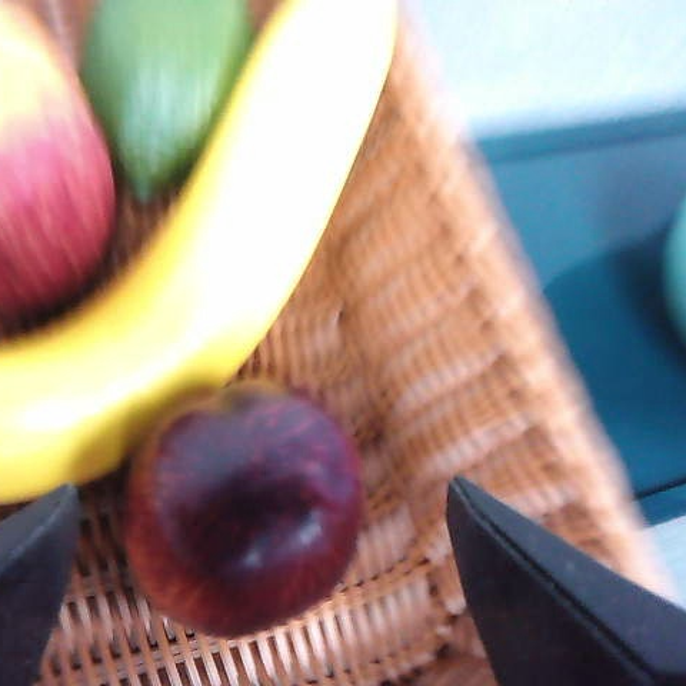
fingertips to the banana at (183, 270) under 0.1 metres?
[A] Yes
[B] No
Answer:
A
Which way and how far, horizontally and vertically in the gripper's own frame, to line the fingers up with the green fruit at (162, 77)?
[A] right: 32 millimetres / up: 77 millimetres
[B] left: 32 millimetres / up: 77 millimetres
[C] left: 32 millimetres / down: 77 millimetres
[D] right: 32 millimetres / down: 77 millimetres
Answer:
B
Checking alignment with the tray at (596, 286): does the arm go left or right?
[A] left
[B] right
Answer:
B
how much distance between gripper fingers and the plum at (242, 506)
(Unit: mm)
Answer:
19 millimetres
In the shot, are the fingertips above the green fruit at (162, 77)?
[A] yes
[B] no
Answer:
B
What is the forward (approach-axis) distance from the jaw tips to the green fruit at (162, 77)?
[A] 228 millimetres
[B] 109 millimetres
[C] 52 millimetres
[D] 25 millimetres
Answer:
B
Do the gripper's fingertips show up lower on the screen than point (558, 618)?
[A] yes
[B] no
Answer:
B
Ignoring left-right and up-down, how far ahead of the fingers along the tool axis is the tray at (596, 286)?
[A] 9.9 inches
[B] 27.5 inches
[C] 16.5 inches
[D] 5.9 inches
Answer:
D
